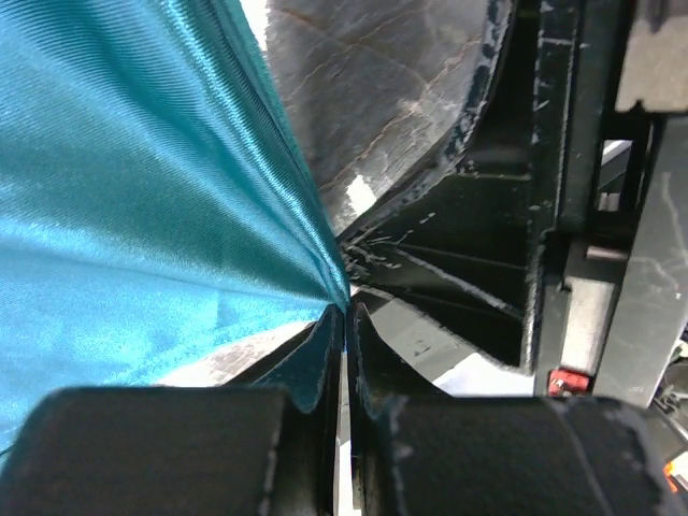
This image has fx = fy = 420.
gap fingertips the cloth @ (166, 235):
6.5 centimetres
